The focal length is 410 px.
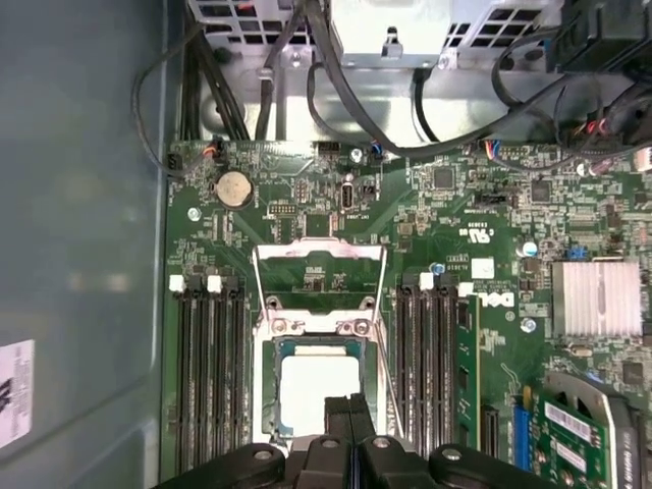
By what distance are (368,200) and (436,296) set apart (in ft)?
0.222

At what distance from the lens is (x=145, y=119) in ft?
0.696

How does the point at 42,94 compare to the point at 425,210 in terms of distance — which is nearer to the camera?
the point at 42,94

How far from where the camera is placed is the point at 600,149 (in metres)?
0.235

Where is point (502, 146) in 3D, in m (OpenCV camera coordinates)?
(0.107, -0.061, 0.241)

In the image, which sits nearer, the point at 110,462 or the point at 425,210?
the point at 110,462

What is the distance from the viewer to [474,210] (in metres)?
0.238

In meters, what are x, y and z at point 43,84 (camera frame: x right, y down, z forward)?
(-0.090, -0.053, 0.128)

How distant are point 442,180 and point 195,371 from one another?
0.180 meters

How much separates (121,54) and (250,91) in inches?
3.47

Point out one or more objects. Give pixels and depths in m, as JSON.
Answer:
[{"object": "pale silvery-beige square cpu", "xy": [306, 391], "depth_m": 0.222}, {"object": "thin silvery windowed cpu cover", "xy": [319, 302], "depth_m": 0.234}]

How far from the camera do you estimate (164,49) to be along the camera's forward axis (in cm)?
23.3

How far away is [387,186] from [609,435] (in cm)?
15.7

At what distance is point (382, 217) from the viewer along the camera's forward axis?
0.237 m

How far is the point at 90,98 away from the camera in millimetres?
159

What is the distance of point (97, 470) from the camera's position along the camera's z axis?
0.170 m

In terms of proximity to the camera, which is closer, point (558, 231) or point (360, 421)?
point (360, 421)

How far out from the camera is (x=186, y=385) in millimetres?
226
